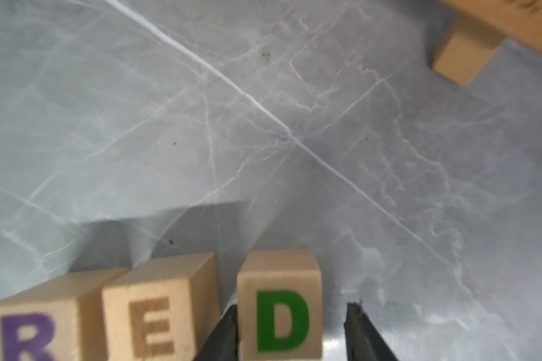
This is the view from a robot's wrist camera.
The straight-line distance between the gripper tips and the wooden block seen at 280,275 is 2.5 cm.
